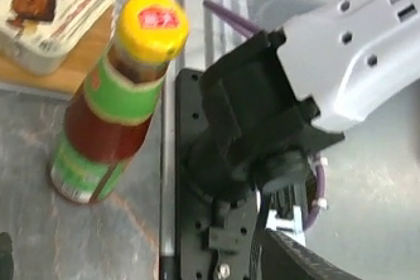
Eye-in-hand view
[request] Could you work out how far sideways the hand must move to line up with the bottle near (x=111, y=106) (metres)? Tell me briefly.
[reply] From here, 0.013 m to the left.
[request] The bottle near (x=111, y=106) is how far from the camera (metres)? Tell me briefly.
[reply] Around 0.262 m.
